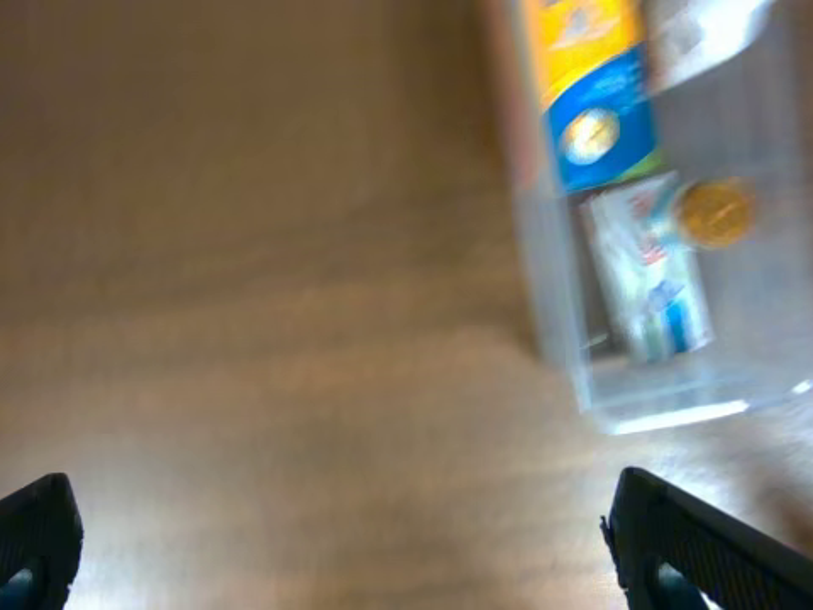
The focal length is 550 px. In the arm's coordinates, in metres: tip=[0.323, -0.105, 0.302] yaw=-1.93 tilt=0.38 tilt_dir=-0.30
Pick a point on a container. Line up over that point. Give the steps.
Container: pixel (724, 110)
Spot straight below the gripper: (357, 318)
Error right in the image ≈ 0.259 m
Error up in the image ≈ 0.153 m
Image right, in the arm's axes = (cos(yaw), sin(yaw)) = (cos(-1.93), sin(-1.93)) = (-0.352, -0.936)
Image up, in the arm's axes = (-sin(yaw), cos(yaw)) = (0.936, -0.352)
Move = error right · image right + error up · image up = 0.259 · (-0.352, -0.936) + 0.153 · (0.936, -0.352) = (0.052, -0.296) m
New position = tip + move = (0.323, -0.105) + (0.052, -0.296) = (0.375, -0.401) m
Distance to move = √(0.052² + (-0.296)²) = 0.301 m
Lined up to begin with (within 0.02 m)? 0.301 ≥ 0.02, so no
